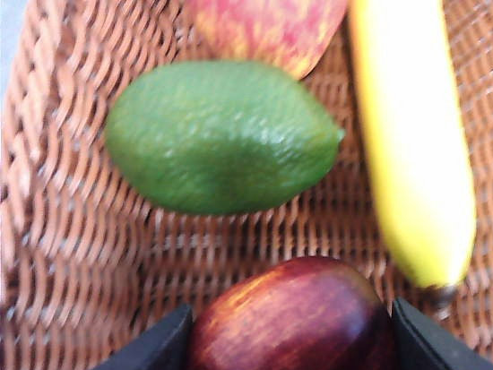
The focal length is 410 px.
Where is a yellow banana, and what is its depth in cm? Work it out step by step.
Pixel: (412, 152)
Opposite edges: (365, 151), (465, 135)
Apparent span = √((465 − 365)² + (151 − 135)²) = 101 px
Actual span ≈ 4.0 cm
Depth = focal length × actual span / apparent span = 410 × 4.0 / 101 = 16.2 cm
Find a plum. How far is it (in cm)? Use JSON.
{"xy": [291, 344], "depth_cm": 9.2}
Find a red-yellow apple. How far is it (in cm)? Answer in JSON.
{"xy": [264, 30], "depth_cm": 15.1}
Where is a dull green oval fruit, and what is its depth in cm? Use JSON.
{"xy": [225, 134], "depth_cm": 13.6}
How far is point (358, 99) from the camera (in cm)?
17.6
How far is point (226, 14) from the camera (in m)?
0.151
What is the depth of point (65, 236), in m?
0.134
